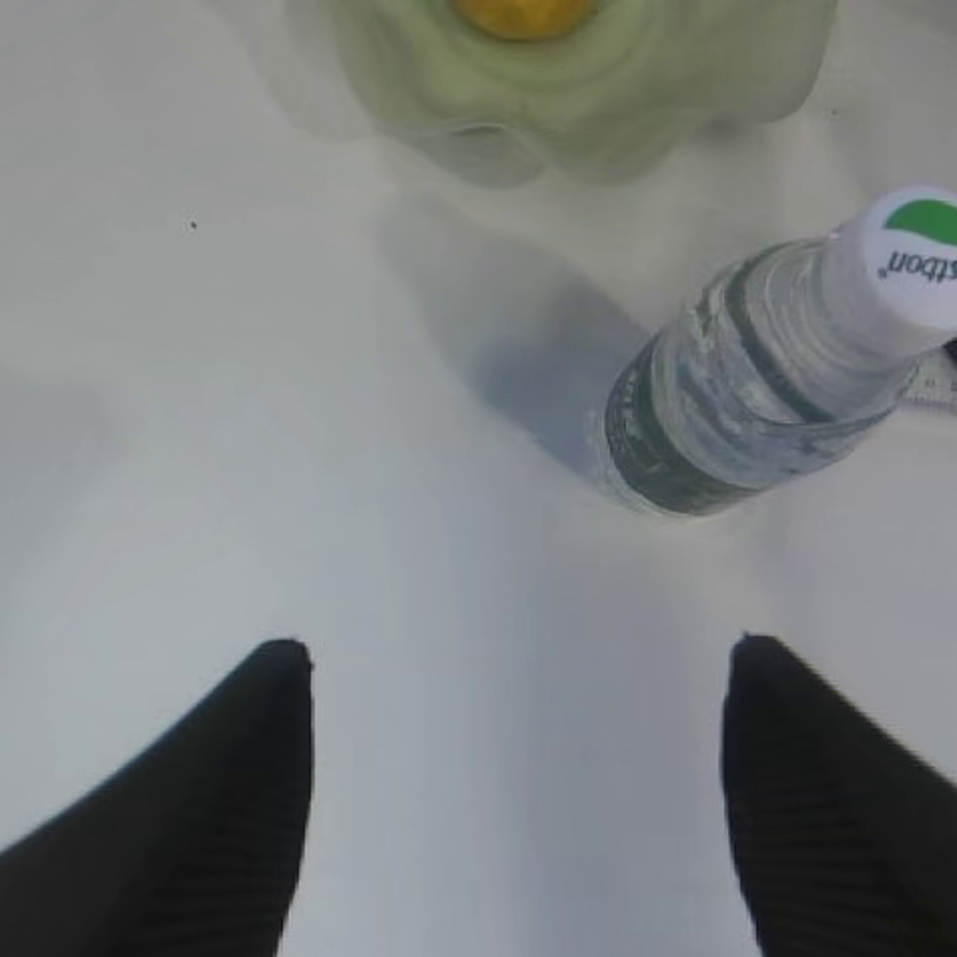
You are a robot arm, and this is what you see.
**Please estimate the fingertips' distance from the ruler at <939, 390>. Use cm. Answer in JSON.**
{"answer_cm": 32}

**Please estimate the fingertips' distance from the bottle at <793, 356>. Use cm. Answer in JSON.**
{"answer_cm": 14}

